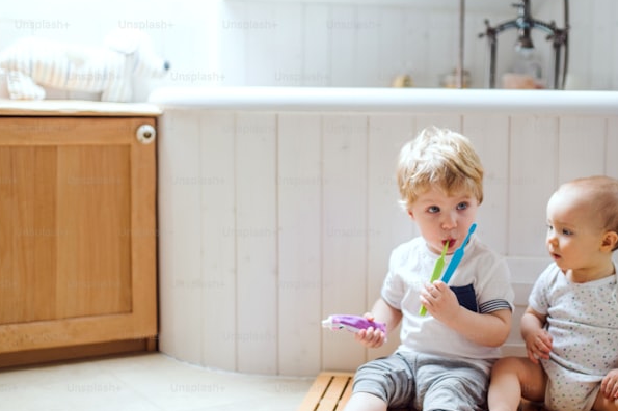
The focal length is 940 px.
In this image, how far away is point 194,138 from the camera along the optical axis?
2.17 metres

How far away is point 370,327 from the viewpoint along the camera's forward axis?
180cm

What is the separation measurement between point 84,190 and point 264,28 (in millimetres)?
970

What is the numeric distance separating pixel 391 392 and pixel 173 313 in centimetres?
70

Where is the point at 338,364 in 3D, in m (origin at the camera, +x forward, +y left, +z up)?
(2.11, -0.07, -0.36)

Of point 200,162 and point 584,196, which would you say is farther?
point 200,162

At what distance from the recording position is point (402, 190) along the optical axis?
182cm

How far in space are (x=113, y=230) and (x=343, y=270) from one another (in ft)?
1.92

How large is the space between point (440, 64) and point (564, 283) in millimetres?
1524

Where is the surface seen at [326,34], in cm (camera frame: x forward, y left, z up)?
(304, -6, 56)

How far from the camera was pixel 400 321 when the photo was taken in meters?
1.95

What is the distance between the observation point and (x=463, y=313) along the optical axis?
1733 mm

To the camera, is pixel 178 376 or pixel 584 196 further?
pixel 178 376

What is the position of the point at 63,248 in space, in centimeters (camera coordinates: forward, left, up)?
(222, 57, -10)

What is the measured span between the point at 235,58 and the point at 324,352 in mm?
1167

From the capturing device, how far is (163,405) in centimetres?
193

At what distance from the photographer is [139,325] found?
2.30m

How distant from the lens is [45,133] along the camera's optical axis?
218 cm

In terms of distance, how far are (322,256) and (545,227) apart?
1.61ft

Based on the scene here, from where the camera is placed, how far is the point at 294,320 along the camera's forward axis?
2.11m

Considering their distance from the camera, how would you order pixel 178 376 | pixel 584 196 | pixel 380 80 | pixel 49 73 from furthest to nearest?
pixel 380 80 > pixel 49 73 > pixel 178 376 > pixel 584 196

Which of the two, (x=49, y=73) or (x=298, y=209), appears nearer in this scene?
(x=298, y=209)

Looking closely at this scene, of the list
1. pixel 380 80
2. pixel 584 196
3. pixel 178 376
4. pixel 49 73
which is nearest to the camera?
pixel 584 196
